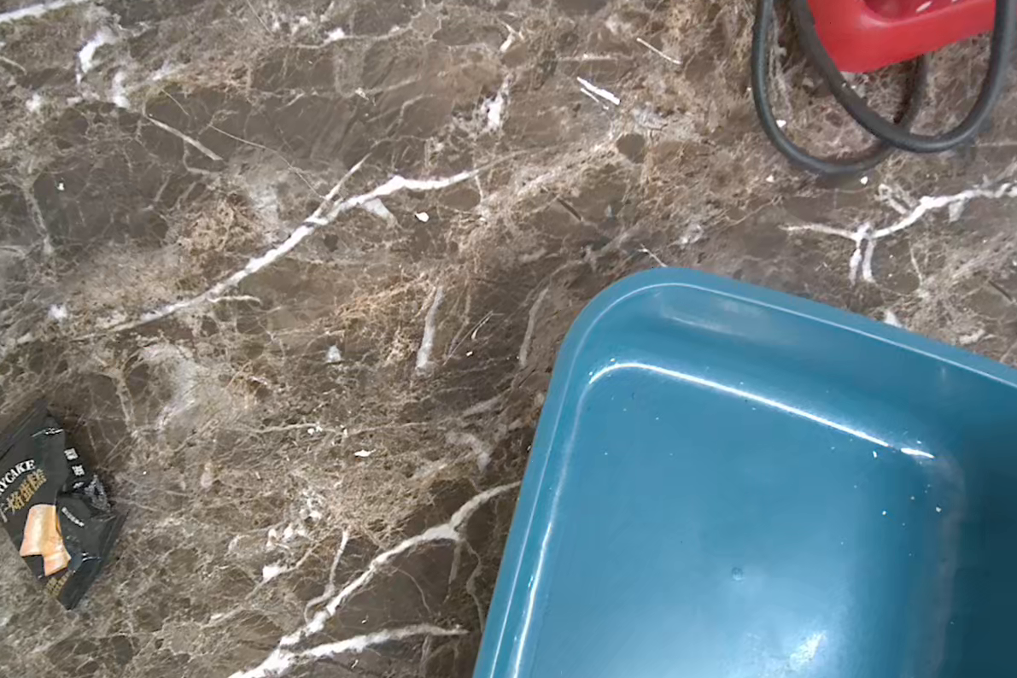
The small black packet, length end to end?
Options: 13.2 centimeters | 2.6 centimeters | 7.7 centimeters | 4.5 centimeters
7.7 centimeters
